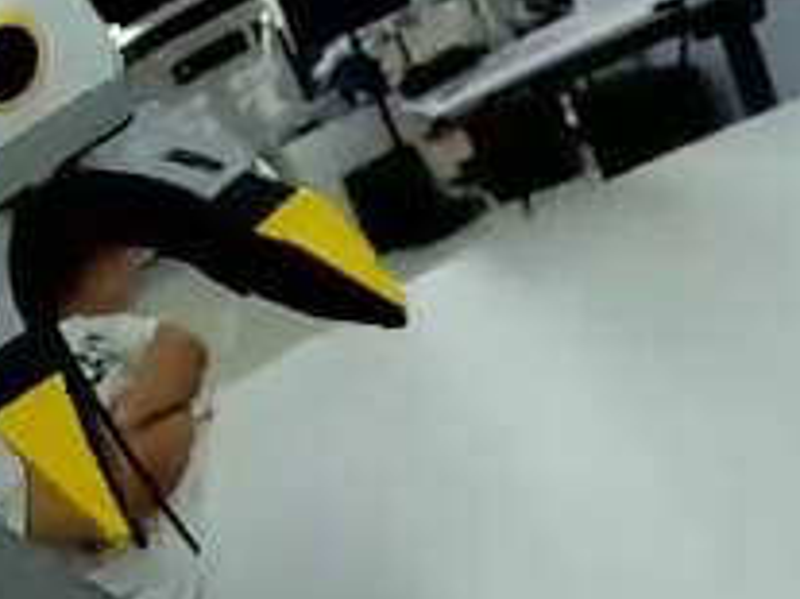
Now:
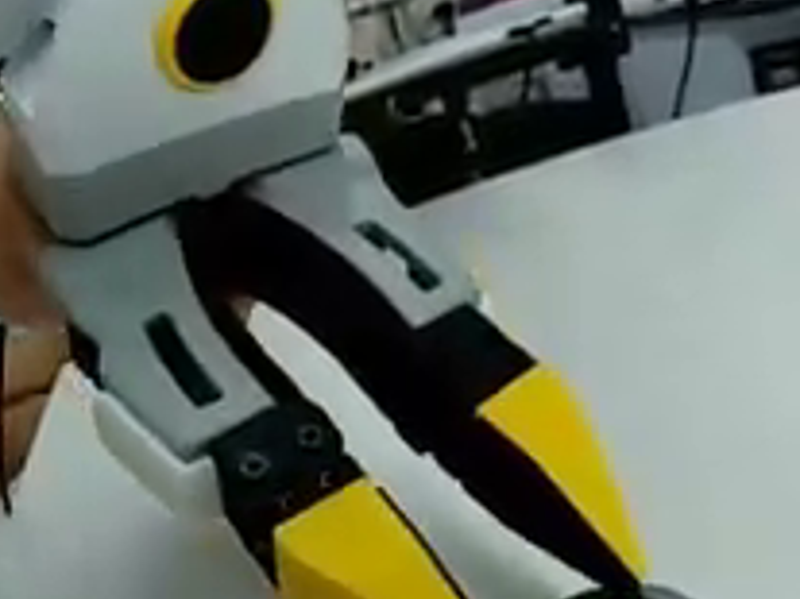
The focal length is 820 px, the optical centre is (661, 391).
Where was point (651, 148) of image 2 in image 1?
out of view
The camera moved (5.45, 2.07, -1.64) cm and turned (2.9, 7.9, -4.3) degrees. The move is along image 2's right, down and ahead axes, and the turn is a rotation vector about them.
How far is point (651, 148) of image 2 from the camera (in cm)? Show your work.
Match in image 1: out of view, so can't triangulate
Estimated depth ≈ 60.1 cm
